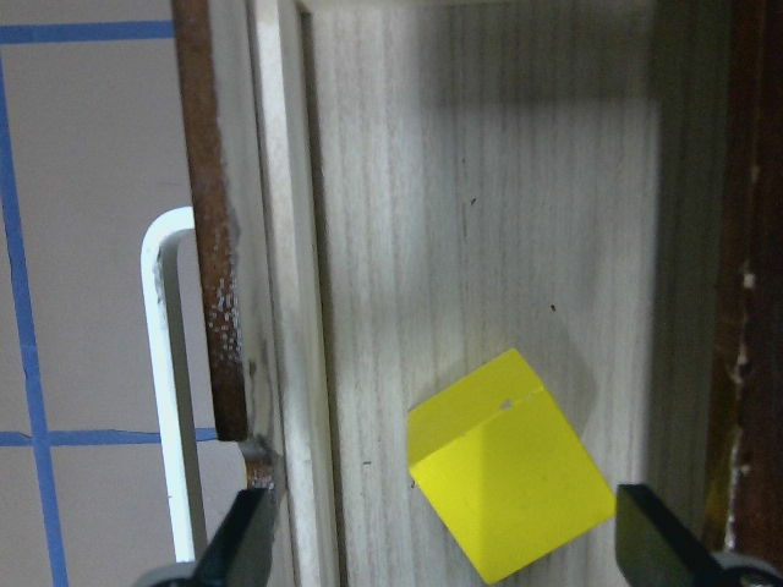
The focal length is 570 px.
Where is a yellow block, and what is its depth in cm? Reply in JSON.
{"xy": [498, 461], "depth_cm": 19.1}
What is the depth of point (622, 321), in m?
0.232
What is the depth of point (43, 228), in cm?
36.4
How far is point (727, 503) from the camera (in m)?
0.170
